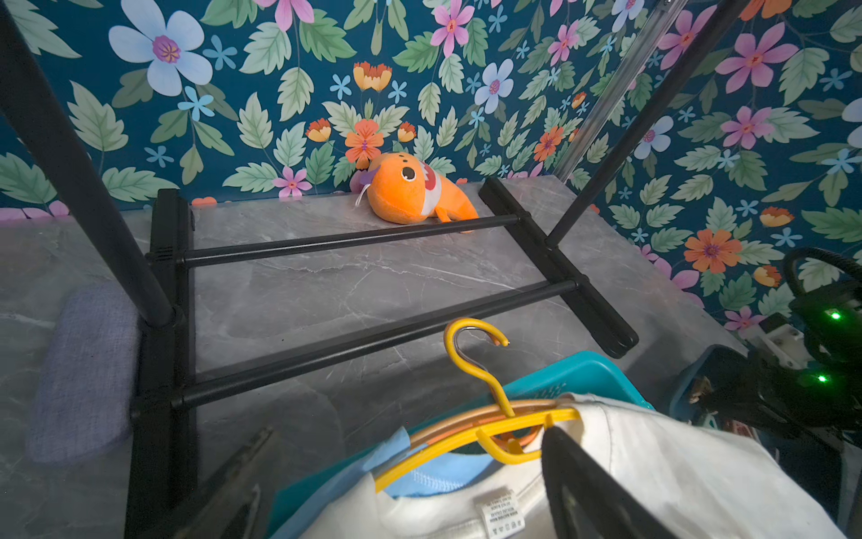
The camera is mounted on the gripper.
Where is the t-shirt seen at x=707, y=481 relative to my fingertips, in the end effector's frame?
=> Right by 21.1 cm; down by 13.6 cm; forward by 6.7 cm
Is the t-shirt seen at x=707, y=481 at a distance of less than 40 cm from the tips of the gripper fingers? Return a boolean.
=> True
